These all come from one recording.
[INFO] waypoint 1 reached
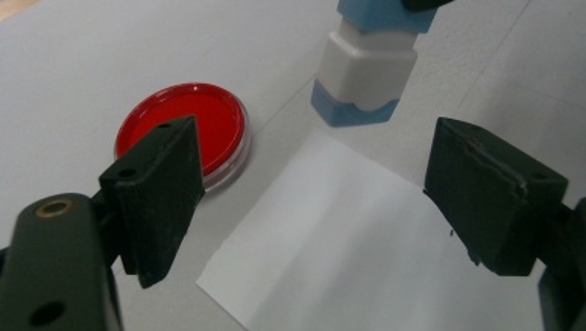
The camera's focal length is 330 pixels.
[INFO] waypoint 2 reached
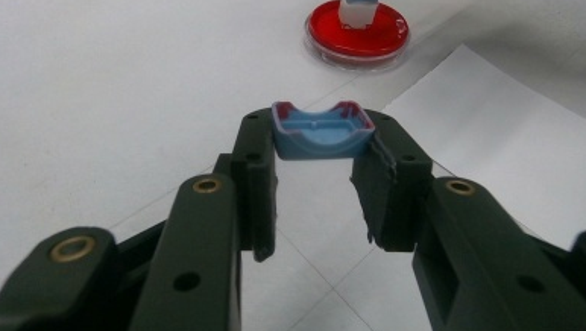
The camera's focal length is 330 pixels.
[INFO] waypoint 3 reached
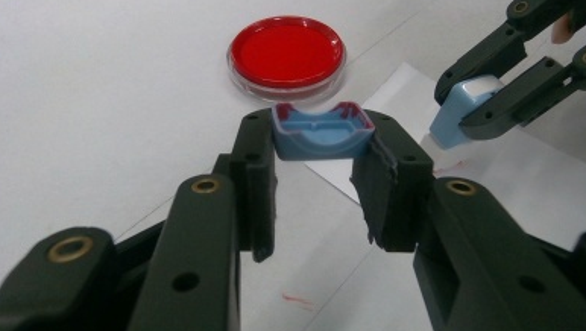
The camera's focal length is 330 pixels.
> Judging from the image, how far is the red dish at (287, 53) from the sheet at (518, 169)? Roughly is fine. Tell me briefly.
About 0.15 metres apart.
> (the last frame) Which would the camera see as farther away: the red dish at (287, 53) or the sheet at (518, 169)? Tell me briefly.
The red dish, by depth.
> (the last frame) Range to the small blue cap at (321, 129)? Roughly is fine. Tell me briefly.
The small blue cap at (321, 129) sits about 0.08 metres away.
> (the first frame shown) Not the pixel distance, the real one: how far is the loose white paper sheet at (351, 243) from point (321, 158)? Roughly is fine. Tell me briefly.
Approximately 0.05 metres.
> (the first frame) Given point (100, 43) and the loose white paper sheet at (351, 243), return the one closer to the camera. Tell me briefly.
The loose white paper sheet at (351, 243), it seems.
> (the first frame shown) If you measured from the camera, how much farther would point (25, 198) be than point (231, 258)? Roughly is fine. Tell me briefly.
Point (25, 198) is 0.03 metres farther back.
